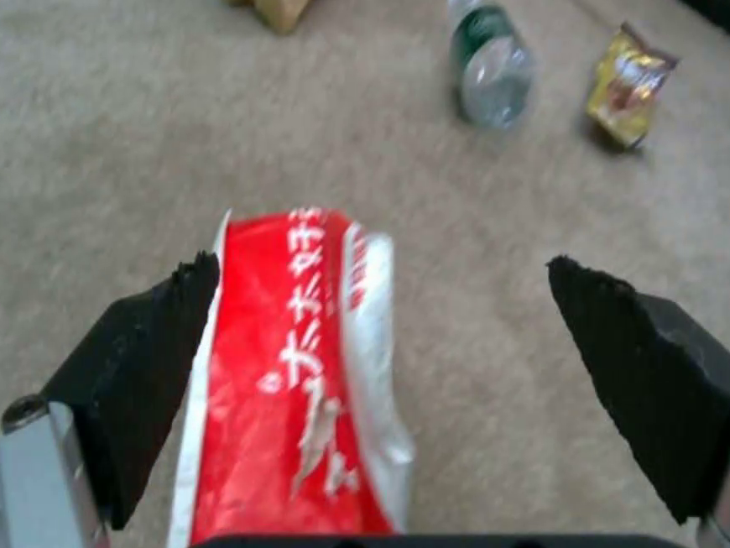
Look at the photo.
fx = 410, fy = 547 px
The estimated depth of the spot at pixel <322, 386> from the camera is 157 mm.
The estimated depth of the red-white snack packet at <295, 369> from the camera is 164 mm.
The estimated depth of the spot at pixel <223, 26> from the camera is 327 mm.
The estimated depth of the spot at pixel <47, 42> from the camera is 262 mm.
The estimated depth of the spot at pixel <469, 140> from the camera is 336 mm.
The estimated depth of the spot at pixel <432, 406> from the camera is 207 mm.
